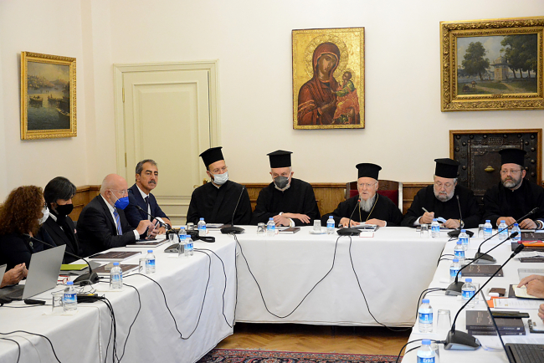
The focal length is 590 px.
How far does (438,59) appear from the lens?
607cm

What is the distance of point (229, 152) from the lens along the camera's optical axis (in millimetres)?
6527

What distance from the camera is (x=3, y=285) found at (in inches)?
115

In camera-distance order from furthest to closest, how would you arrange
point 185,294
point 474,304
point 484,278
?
point 185,294, point 484,278, point 474,304

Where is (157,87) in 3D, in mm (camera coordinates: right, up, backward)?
(-1297, 1069, -6672)

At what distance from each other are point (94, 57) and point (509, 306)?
545 centimetres

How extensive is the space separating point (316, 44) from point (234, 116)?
3.88ft

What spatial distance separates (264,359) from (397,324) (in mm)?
1036

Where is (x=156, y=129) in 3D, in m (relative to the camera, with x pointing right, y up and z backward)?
(-1.31, 0.60, -6.70)

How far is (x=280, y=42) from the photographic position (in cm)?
636

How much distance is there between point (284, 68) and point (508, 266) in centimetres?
368

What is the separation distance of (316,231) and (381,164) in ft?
6.11

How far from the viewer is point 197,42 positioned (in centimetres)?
651

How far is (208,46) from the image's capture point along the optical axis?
21.3 feet

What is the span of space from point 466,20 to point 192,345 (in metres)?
4.30

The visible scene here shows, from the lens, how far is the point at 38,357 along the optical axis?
2.17 meters

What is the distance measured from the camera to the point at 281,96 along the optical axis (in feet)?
21.0

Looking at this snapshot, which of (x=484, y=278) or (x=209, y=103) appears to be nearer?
(x=484, y=278)

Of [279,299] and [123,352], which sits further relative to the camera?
[279,299]

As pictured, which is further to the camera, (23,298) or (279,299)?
(279,299)

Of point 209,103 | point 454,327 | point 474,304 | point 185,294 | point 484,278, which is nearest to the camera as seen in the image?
point 454,327

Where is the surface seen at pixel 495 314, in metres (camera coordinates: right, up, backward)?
(0.87, -0.52, -2.29)

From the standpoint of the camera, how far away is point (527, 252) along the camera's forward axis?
12.2 feet
